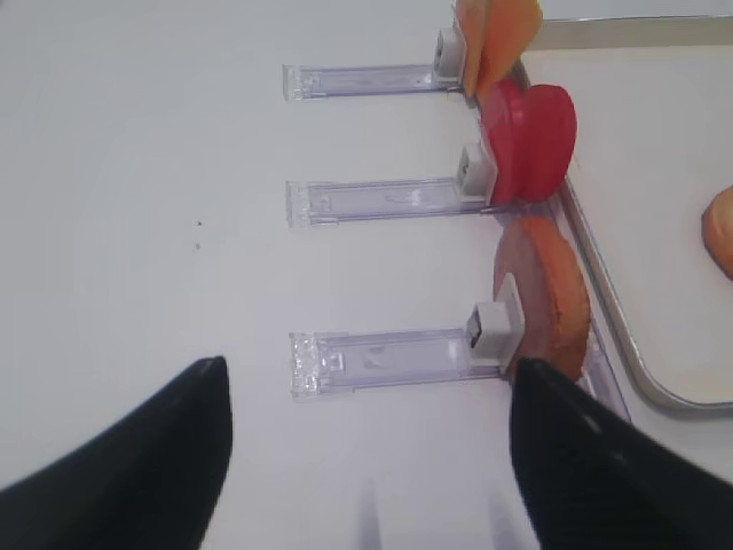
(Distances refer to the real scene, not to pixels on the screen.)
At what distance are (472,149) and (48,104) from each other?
1.148 ft

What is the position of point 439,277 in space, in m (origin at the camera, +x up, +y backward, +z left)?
(-0.019, -0.378, -0.048)

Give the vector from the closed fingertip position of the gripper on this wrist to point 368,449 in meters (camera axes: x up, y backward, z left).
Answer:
(-0.083, -0.190, 0.001)

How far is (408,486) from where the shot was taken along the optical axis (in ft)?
0.985

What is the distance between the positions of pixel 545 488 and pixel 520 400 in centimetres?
1.7

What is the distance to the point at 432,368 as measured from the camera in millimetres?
339

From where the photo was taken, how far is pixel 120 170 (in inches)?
16.86

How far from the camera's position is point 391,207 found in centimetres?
41.2

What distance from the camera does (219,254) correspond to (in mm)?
384

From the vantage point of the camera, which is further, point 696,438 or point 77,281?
point 77,281

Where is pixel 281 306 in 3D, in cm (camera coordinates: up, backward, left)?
(-3.7, -36.2, 5.6)

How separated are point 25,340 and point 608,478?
1.185ft

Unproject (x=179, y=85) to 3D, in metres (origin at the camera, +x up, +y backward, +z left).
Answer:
(0.141, -0.487, 0.163)

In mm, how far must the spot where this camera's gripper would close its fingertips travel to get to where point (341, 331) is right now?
233

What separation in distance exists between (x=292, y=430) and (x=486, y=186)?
0.211 metres

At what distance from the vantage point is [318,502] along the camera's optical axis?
11.62 inches

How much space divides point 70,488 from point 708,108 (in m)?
0.541

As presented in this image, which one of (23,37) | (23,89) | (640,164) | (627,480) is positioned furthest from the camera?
(23,37)

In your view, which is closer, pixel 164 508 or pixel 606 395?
pixel 164 508

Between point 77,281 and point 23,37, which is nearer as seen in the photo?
point 77,281

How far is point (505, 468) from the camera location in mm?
307

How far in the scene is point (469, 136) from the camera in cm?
45.7

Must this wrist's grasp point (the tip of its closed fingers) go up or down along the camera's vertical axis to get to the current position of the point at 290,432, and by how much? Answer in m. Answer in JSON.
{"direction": "down", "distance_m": 0.075}

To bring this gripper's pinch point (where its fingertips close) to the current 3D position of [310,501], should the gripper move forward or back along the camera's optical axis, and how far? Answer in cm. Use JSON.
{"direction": "forward", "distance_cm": 17.4}

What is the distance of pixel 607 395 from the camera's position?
33.3cm

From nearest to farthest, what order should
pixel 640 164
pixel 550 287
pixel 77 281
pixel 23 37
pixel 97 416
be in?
pixel 550 287
pixel 97 416
pixel 77 281
pixel 640 164
pixel 23 37

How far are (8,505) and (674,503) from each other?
7.9 cm
